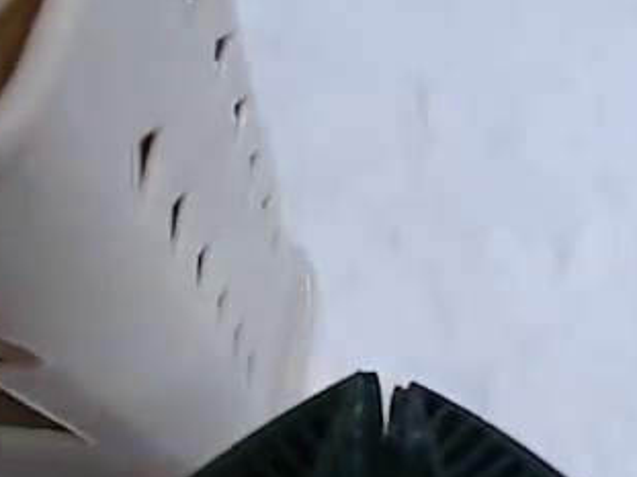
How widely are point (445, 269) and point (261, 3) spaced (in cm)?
11.5

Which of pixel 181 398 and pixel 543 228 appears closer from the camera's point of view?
pixel 181 398

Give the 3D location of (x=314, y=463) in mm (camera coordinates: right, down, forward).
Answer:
(-1, 28, 115)

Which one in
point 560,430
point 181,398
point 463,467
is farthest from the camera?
point 560,430

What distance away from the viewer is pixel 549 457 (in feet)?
0.736

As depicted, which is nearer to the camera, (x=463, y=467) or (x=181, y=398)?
(x=463, y=467)

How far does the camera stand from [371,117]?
282 mm

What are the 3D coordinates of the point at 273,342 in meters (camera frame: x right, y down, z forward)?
(-0.010, 0.024, 0.214)

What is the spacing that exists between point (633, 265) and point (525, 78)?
7.1cm

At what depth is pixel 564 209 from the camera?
0.258 m

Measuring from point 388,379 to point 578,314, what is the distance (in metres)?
0.054

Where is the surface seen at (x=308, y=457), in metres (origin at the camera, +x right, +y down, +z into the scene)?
(-0.001, 0.028, 0.117)

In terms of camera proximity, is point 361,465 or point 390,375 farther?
point 390,375

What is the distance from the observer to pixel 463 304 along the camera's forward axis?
248mm

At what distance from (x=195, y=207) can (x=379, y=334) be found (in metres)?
0.112

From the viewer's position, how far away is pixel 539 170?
265 mm

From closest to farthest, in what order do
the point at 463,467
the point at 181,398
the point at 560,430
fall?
the point at 463,467, the point at 181,398, the point at 560,430

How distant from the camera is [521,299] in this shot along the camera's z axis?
0.246m

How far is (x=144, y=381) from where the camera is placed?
150mm

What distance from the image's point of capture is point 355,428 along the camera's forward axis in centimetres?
12.4

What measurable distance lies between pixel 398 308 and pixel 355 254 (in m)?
0.021

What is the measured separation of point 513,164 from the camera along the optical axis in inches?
10.53
